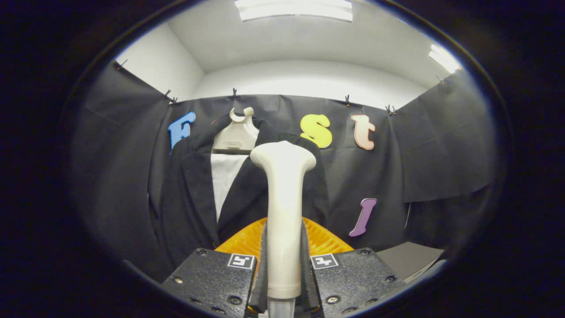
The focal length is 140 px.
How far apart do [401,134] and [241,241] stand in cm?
113.9

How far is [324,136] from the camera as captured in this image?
2.721ft

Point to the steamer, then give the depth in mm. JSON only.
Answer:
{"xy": [283, 194], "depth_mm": 120}

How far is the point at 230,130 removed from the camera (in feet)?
1.074

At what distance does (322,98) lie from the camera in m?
0.924

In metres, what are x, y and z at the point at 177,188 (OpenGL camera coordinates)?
(-0.251, -0.071, -0.248)

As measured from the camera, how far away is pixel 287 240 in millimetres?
95

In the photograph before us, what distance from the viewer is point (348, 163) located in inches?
30.65

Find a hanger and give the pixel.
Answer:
[236, 132]

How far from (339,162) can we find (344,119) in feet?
1.156

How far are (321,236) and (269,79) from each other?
1640 mm

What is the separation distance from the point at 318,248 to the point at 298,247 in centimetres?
1.9

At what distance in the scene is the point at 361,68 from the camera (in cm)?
116.4

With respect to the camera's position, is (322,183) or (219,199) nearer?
(219,199)

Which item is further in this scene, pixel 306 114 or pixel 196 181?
pixel 306 114

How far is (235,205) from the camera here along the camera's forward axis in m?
0.228

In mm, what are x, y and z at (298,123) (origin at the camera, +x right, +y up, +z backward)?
(75, 270, -856)

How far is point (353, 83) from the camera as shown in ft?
3.677

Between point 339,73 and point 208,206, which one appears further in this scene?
point 339,73
